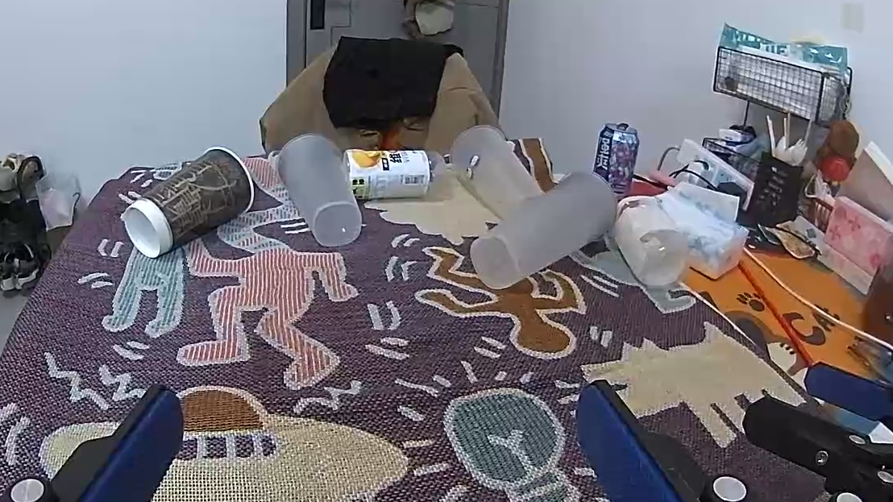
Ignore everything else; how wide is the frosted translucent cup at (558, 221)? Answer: ~2.7 inches.
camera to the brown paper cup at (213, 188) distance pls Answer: ~20.4 inches.
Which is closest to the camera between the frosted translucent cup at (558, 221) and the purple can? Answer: The frosted translucent cup.
